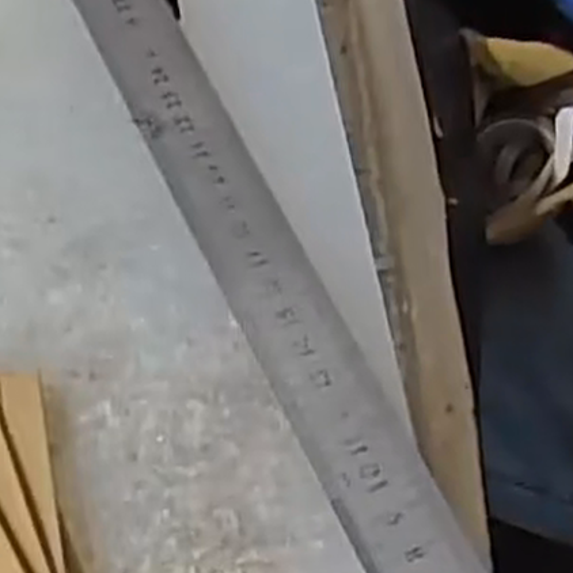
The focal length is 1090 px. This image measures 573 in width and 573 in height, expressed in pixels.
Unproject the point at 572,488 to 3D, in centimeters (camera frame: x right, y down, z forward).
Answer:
(12.2, 8.6, 45.6)

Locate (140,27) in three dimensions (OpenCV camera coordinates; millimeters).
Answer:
(-44, -78, 337)

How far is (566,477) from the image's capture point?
45.5cm

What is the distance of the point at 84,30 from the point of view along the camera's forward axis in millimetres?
337

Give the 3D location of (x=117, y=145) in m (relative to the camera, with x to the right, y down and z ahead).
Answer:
(-0.049, -0.040, 0.319)

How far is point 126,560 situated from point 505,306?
26.4 centimetres

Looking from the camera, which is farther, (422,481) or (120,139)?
(120,139)

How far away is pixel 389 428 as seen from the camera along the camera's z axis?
271 mm

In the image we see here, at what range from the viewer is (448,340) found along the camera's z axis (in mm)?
316

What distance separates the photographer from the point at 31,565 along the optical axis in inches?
9.72

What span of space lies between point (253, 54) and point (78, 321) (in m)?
0.100

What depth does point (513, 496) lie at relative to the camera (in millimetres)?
476

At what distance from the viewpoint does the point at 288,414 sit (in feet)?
0.905

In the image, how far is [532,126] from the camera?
0.461m

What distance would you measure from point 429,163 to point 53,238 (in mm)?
121

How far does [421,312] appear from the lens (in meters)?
0.315

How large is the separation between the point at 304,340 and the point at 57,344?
0.066 metres

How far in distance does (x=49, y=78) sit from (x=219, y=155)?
6.0cm
